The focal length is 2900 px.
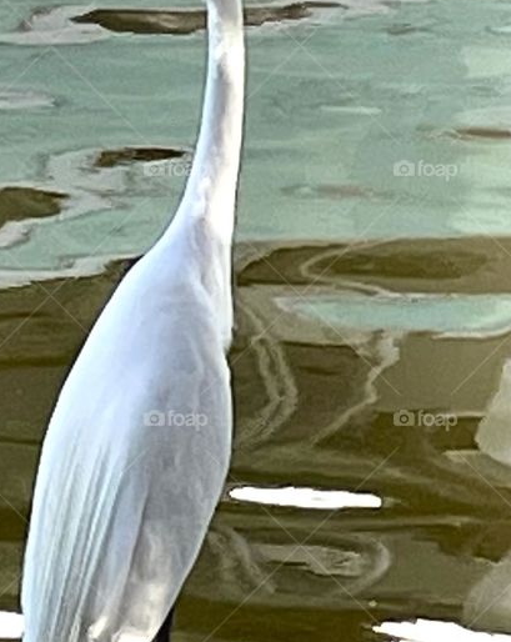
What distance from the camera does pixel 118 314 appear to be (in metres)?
3.24

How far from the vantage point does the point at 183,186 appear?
771 cm

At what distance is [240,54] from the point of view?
3343 millimetres

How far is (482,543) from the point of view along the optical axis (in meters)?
5.50

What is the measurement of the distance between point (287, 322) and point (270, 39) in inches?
102

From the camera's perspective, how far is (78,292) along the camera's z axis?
6774 millimetres

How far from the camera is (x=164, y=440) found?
124 inches

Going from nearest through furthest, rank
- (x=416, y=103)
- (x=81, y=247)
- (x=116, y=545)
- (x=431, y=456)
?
(x=116, y=545), (x=431, y=456), (x=81, y=247), (x=416, y=103)

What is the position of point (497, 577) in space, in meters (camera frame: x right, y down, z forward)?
(0.45, 0.47, 5.35)

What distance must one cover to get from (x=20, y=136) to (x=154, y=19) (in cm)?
139

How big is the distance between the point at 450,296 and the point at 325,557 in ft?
5.24

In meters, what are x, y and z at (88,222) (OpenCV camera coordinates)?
(-0.42, -0.25, 7.32)

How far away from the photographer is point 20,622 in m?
5.05

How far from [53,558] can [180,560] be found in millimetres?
143

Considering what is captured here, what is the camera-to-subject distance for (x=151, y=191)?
24.9ft

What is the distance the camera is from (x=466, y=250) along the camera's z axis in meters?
7.21

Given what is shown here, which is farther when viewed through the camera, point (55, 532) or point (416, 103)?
point (416, 103)

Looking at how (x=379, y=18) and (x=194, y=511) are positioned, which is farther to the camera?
(x=379, y=18)

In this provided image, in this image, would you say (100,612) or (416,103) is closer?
(100,612)

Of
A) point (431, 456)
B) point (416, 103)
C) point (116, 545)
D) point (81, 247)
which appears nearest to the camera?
point (116, 545)

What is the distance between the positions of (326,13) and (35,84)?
4.14ft

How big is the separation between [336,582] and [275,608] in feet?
0.54

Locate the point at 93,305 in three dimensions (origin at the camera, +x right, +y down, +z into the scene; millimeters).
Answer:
(-374, -36, 6670)
